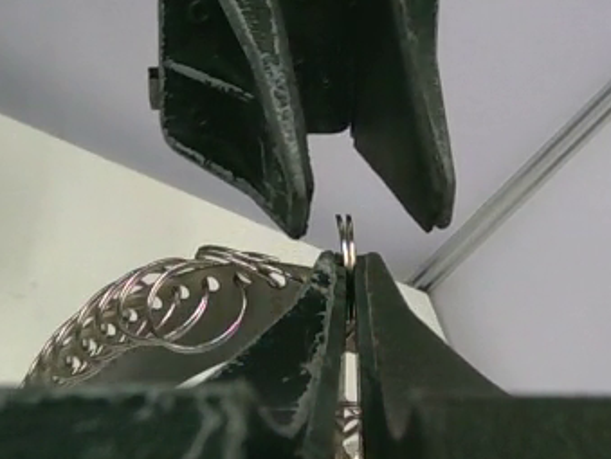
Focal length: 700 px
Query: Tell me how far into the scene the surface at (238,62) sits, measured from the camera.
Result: About 182 mm
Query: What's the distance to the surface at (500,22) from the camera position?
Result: About 834 mm
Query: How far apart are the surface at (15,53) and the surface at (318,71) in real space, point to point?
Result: About 646 mm
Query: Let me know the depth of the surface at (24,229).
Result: About 653 mm
